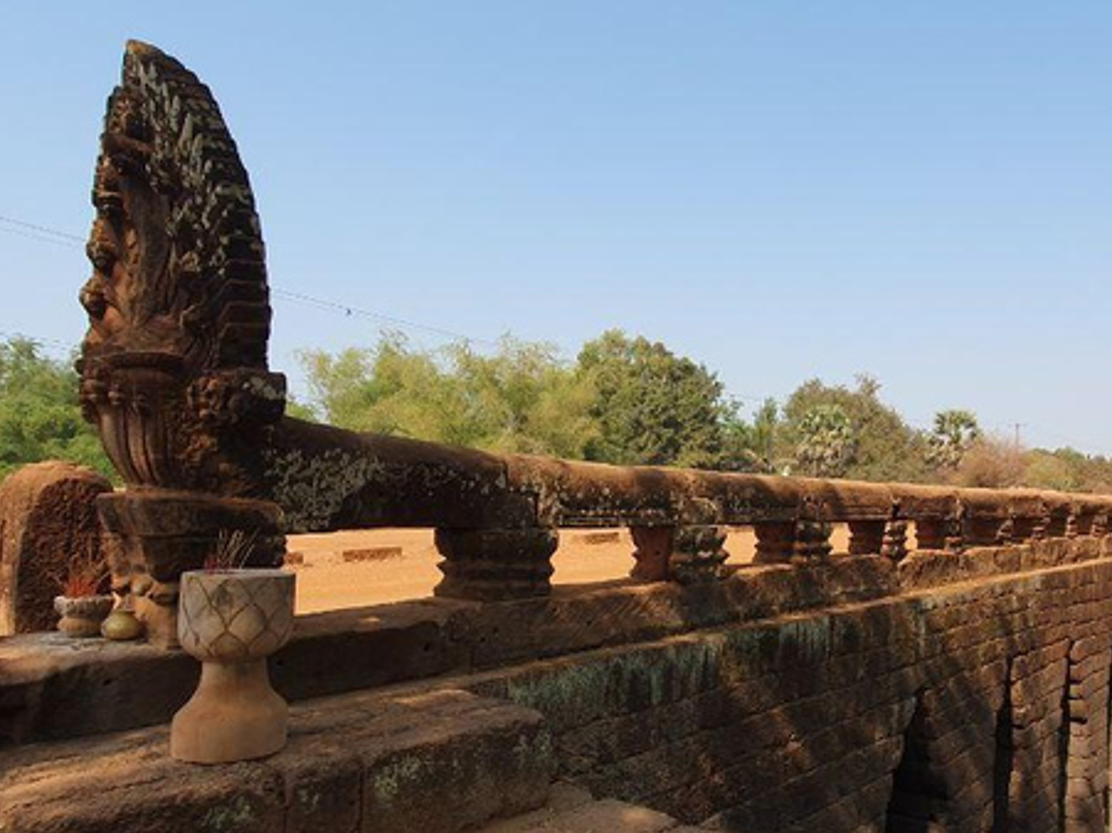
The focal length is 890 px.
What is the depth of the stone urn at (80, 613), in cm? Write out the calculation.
Opposite edges: (53, 607), (113, 607)
Physical size: about 19.5 cm
Size in pixels = 113 - 53 = 60 px
Distance from the camera = focal length * physical size / size in pixels = 890 * 19.5 / 60 = 289.2 cm
